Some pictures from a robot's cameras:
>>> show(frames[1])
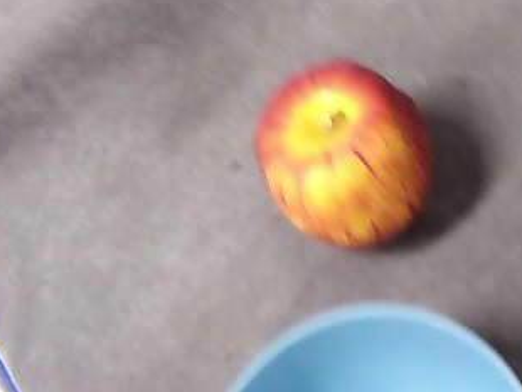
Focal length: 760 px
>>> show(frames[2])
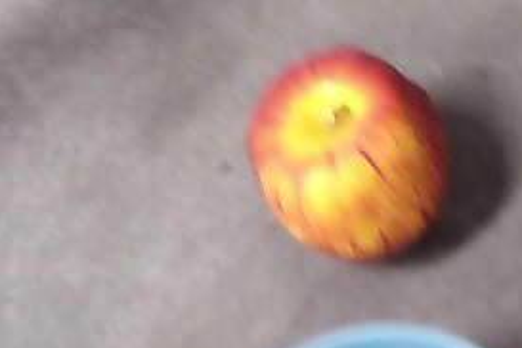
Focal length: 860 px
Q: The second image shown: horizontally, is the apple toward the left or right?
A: Right
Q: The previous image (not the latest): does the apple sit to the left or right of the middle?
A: Right
